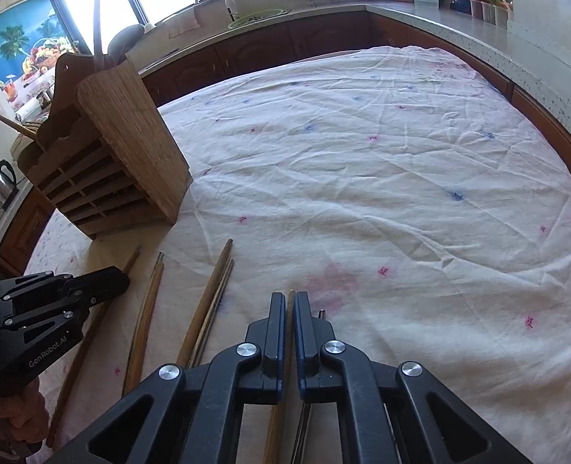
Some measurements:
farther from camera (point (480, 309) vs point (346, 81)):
point (346, 81)
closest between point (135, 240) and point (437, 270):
point (437, 270)
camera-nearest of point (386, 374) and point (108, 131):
point (386, 374)
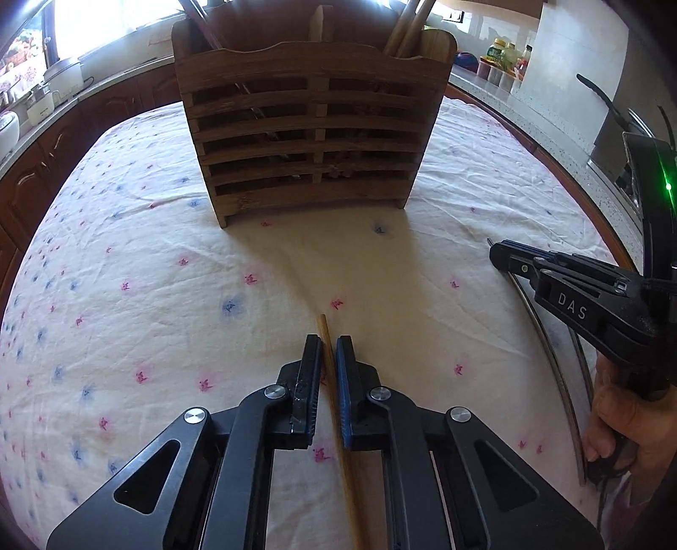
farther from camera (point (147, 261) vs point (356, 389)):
point (147, 261)
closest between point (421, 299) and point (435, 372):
point (435, 372)
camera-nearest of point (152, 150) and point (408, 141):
point (408, 141)
